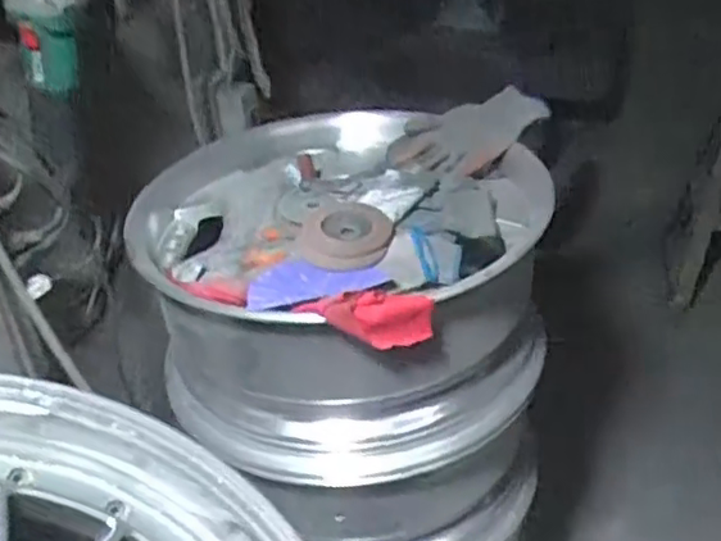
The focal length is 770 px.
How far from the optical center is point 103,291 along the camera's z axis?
3.277ft

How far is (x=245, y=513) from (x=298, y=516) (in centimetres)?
37.2

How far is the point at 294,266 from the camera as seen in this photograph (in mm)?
752

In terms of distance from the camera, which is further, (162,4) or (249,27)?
(249,27)

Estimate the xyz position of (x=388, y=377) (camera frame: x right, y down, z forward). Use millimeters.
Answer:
(27, 106, 761)

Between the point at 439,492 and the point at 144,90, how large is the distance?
0.66m

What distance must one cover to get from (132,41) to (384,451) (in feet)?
2.06

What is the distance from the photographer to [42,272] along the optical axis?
0.90m

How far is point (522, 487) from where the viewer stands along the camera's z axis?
1.05 m

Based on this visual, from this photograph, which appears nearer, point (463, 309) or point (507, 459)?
point (463, 309)

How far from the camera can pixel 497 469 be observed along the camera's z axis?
3.096 feet

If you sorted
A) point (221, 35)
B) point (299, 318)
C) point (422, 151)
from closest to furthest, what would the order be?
1. point (299, 318)
2. point (422, 151)
3. point (221, 35)

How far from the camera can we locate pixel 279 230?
2.711 ft

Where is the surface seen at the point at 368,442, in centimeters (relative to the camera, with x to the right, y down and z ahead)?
(0.9, 18.4, 82.0)

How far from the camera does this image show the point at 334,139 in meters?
1.05

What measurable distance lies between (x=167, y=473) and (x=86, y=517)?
5.6 centimetres

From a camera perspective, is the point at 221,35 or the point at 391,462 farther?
the point at 221,35

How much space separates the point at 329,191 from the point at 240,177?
0.19m

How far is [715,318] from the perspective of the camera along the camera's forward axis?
63.47 inches

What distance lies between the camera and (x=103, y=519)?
495mm

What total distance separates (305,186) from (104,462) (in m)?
0.45

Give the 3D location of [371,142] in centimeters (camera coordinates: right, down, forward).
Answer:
(1.5, -17.2, 103.3)

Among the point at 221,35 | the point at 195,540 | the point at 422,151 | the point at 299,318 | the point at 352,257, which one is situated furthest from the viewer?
the point at 221,35
